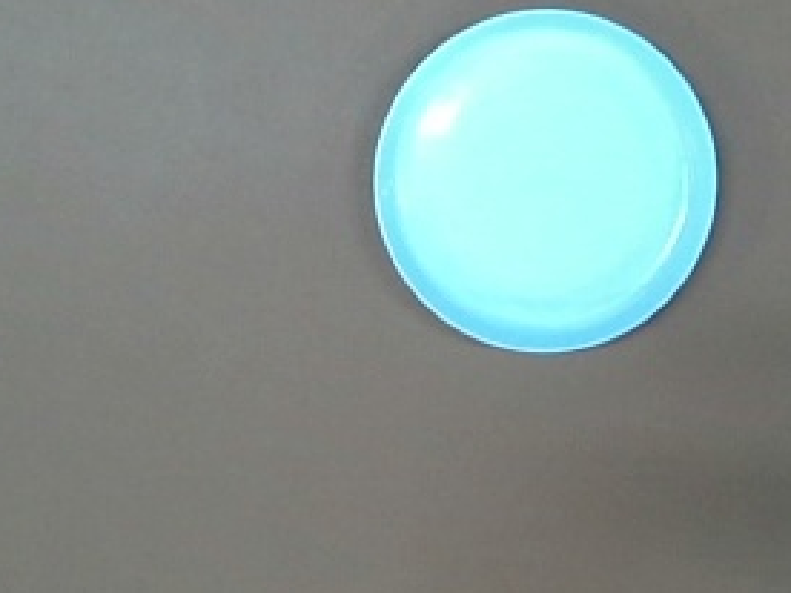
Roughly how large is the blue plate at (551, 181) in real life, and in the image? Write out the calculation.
Actual size ≈ 18.7 cm
Edge pixels: (545, 10), (545, 353)
Apparent size = 353 - 10 = 343 px
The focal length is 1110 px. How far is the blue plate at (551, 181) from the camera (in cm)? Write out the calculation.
Depth = focal length × actual size / apparent size = 1110 × 18.7 / 343 = 60.5 cm
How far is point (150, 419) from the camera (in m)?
0.646
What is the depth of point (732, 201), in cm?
62.0
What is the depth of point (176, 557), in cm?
65.5
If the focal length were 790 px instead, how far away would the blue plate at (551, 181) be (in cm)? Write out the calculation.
Depth = focal length × actual size / apparent size = 790 × 18.7 / 343 = 43.1 cm
